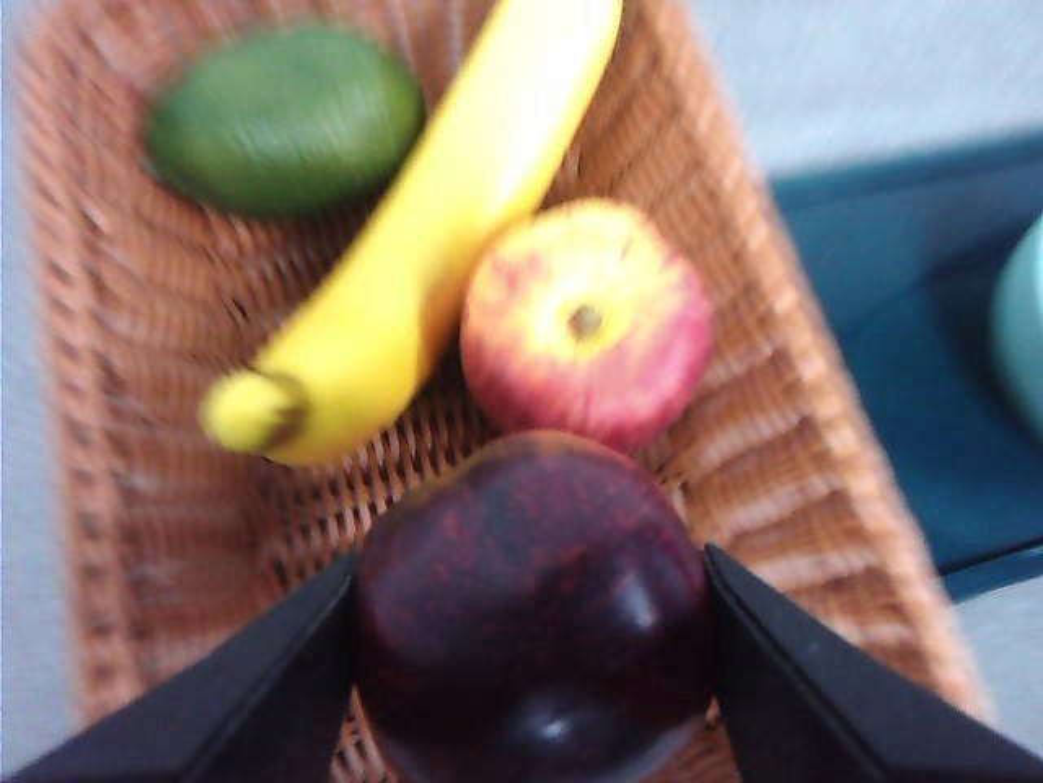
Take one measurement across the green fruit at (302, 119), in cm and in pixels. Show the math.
True span ≈ 8.6 cm
Opposite edges: (147, 143), (422, 101)
Span in pixels = sqrt((422 - 147)^2 + (143 - 101)^2) = 278 px
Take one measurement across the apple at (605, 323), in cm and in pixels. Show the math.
True span ≈ 6.6 cm
Opposite edges: (467, 301), (711, 341)
Span in pixels = sqrt((711 - 467)^2 + (341 - 301)^2) = 247 px
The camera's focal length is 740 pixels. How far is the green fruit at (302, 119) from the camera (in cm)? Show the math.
Depth = focal length * true span / span in pixels = 740 * 8.6 / 278 = 22.9 cm
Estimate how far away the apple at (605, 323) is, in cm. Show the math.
Depth = focal length * true span / span in pixels = 740 * 6.6 / 247 = 19.8 cm
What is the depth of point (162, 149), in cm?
22.9
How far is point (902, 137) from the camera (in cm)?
31.0
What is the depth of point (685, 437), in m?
0.241
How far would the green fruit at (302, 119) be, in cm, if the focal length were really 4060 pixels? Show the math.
Depth = focal length * true span / span in pixels = 4060 * 8.6 / 278 = 125.6 cm
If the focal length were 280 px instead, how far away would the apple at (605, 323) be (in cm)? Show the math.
Depth = focal length * true span / span in pixels = 280 * 6.6 / 247 = 7.5 cm
